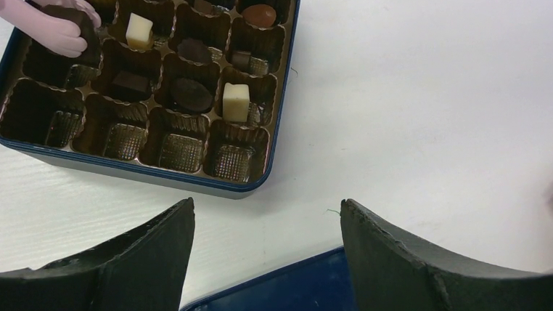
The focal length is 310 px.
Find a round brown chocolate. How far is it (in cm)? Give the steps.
Pixel: (191, 95)
Edges: (184, 107), (197, 82)
Span in pixels = sqrt((197 - 184)**2 + (107 - 82)**2) = 28 px
Actual span ~ 2.3 cm
Distance from the camera = focal length * actual span / span in pixels = 310 * 2.3 / 28 = 25.5 cm
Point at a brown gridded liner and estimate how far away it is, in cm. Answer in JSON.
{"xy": [64, 114], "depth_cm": 24.8}
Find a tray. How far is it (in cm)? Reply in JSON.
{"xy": [293, 306], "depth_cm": 25.1}
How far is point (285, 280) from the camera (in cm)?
25.4
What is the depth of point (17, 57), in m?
0.20
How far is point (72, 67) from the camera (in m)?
0.25
